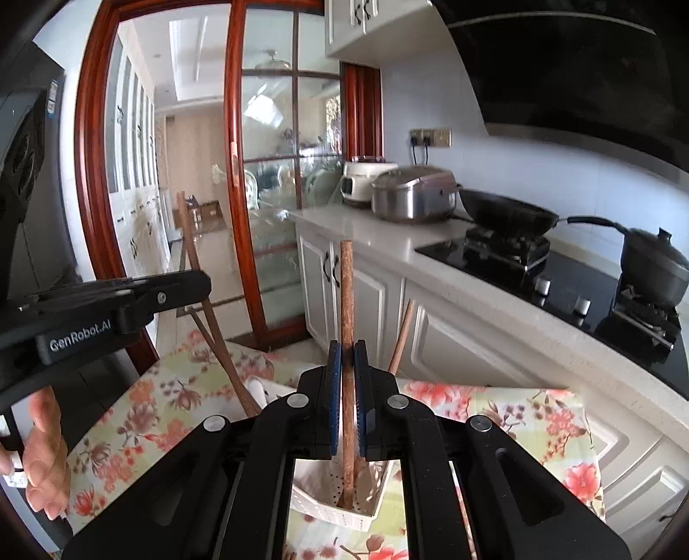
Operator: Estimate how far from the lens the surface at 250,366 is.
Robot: Approximately 0.448 m.
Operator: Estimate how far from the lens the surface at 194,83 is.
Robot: Approximately 2.854 m.
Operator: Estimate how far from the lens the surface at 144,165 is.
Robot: Approximately 1.931 m.
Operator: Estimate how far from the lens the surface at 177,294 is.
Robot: Approximately 0.118 m.
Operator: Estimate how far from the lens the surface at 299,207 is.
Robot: Approximately 1.457 m.
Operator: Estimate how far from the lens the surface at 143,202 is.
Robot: Approximately 1.806 m.
